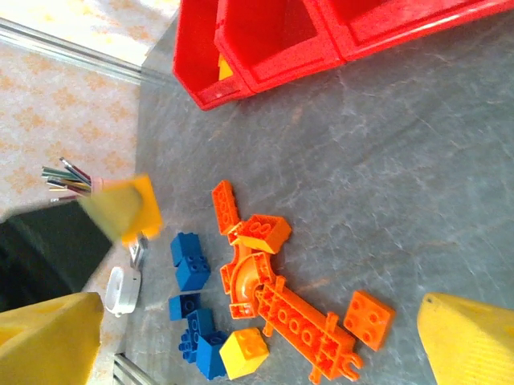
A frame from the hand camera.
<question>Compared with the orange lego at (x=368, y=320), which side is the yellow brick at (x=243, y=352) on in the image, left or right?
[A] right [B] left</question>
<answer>[B]</answer>
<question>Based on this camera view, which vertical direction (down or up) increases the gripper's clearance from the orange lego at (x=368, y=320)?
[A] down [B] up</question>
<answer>[B]</answer>
